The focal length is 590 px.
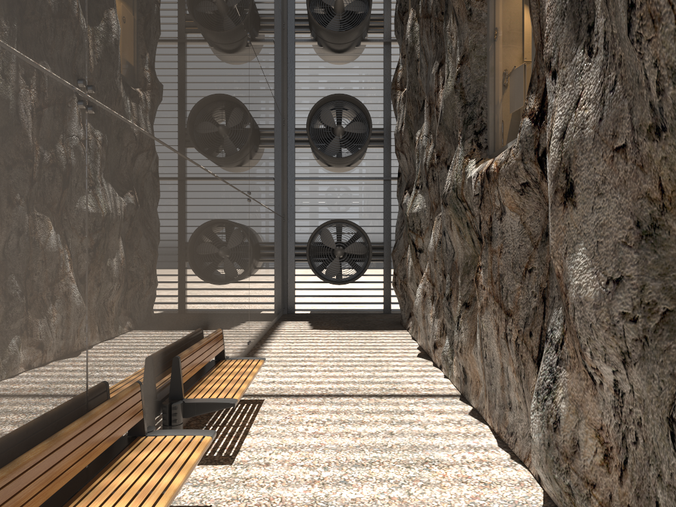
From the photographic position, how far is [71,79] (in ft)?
10.3

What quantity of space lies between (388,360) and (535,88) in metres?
5.39

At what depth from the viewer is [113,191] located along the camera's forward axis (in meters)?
3.72

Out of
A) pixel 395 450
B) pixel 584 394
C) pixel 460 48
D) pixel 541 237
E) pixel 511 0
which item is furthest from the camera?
pixel 460 48

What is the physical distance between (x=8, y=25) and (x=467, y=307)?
508 cm

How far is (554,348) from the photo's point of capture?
372 centimetres

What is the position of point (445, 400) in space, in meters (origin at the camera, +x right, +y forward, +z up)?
(1.20, 6.48, -1.63)

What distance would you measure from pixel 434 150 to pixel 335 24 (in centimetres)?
719

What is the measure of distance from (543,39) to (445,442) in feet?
10.9

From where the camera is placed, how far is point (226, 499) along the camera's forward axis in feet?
12.8

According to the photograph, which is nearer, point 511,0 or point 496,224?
point 496,224

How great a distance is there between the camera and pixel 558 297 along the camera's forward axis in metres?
3.86

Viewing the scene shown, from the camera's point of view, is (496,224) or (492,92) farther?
(492,92)

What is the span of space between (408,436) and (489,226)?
200 cm

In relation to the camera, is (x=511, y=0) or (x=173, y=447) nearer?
(x=173, y=447)

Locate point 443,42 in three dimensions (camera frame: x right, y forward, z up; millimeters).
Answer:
(1503, 8304, 2992)

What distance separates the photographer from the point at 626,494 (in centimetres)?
304

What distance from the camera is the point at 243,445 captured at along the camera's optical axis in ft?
16.3

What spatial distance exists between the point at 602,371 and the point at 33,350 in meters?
2.84

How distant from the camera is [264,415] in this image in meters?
5.88

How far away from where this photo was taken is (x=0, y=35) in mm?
2481

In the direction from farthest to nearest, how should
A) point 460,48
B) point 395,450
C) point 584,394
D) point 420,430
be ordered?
1. point 460,48
2. point 420,430
3. point 395,450
4. point 584,394

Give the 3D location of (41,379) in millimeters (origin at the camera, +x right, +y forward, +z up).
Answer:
(-1428, 2818, -605)
